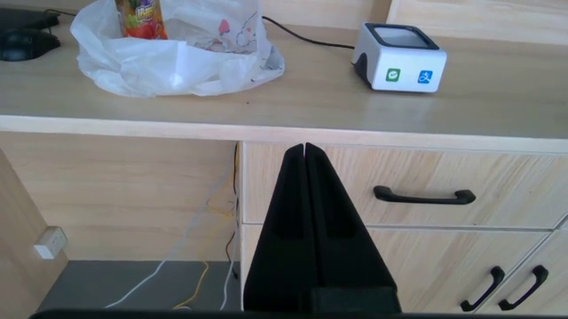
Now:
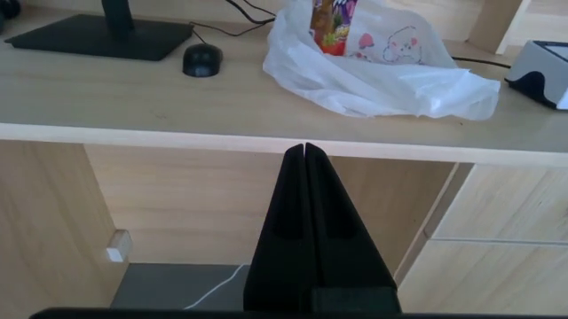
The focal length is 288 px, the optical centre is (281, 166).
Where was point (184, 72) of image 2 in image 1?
out of view
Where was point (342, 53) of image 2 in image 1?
[155, 37]
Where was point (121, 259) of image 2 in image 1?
[51, 256]
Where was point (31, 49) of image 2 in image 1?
out of view
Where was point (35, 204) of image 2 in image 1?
out of view
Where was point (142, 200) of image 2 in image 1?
[68, 196]
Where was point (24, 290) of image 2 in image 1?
out of view
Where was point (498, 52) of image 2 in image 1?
hidden
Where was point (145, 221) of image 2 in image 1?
[76, 218]
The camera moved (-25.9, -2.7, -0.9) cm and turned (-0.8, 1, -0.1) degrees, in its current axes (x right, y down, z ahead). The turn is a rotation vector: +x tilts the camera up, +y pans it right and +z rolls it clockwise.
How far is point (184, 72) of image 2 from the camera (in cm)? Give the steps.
Match in image 1: out of view, so can't triangulate
Depth by eye ≈ 39.0 cm
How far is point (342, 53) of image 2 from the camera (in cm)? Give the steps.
Match in image 1: (155, 37)
Lens distortion: small
Without the rotation = (155, 37) rotated by (0.8, -1, 0.1) degrees = (148, 31)
Disparity in x = 148 − 342 = -194 px
Pixels from centre = 148 − 281 = -133 px
Depth = (focal length × move right − pixels from centre × move ahead) / disparity = (288 × (-25.9) − (-133) × (-0.9)) / (-194) = (-7459.2 − 119.7) / (-194) = -7578.9 / (-194) = 39.1 cm
